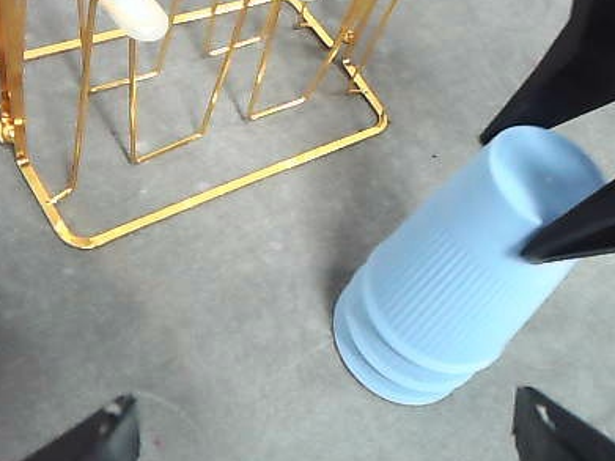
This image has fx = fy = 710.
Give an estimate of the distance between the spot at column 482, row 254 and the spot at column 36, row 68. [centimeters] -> ~28.9cm
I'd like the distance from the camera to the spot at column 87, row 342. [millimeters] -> Its depth is about 357mm.
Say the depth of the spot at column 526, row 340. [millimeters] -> 437mm, roughly.
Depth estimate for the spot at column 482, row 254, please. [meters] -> I'd estimate 0.290m.
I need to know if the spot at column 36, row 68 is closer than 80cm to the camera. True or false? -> true
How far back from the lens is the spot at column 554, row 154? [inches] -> I'd say 11.4in.
